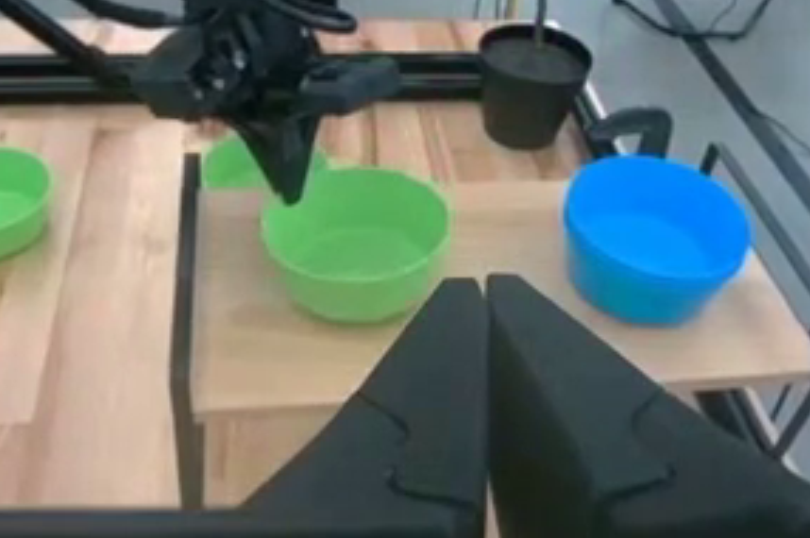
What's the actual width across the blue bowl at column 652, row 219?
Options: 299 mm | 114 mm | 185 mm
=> 114 mm
